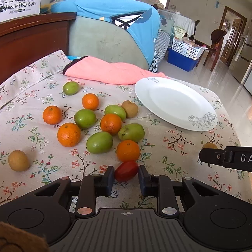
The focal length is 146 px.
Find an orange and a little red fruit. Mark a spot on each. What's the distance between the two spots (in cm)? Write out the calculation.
Orange: at (128, 151), depth ≈ 17.8 cm
Little red fruit: at (126, 170), depth ≈ 16.1 cm
Difference in the image plane ≈ 2.1 cm
Depth difference = 17.8 − 16.1 = 1.7 cm
Straight-line distance = √(difference in the image plane² + depth difference²) = √(2.1² + 1.7²) = 2.7 cm
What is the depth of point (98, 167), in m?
0.180
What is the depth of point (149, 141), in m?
0.224
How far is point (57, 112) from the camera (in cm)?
20.7
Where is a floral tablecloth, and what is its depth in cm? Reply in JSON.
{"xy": [30, 139], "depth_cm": 18.6}
